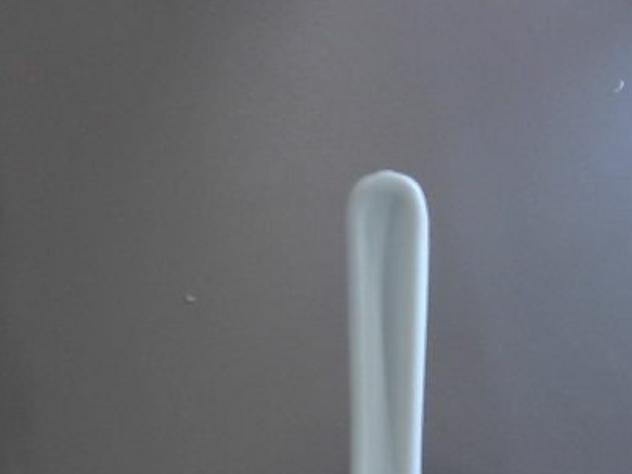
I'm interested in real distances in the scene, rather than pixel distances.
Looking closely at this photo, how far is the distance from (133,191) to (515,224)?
191 mm

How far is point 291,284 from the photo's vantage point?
1.100ft

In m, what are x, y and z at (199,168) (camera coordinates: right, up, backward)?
(-0.053, 0.031, -0.340)

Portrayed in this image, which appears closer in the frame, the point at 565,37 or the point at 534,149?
the point at 534,149

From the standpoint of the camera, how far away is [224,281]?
1.071ft

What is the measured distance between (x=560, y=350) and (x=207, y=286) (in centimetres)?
17.7

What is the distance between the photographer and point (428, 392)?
0.339m

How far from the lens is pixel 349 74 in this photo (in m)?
0.383

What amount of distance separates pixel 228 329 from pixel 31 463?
0.302 ft

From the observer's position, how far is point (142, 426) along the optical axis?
11.65 inches

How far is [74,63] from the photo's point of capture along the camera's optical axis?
0.339 meters

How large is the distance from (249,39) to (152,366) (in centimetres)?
16.7

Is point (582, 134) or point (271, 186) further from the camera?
point (582, 134)

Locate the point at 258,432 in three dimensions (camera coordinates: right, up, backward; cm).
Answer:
(-2.4, -8.1, -30.9)

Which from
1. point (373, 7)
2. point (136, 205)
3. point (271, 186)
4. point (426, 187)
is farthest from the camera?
point (373, 7)

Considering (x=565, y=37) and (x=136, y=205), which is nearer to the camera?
(x=136, y=205)

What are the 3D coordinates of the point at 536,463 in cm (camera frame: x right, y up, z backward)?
(10.2, -10.5, -34.4)

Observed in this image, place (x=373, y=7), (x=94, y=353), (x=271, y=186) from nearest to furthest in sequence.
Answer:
(x=94, y=353)
(x=271, y=186)
(x=373, y=7)

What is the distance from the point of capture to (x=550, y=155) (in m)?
0.407

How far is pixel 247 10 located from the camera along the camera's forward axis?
0.377 m

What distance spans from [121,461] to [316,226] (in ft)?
0.438

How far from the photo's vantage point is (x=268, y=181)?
349 millimetres
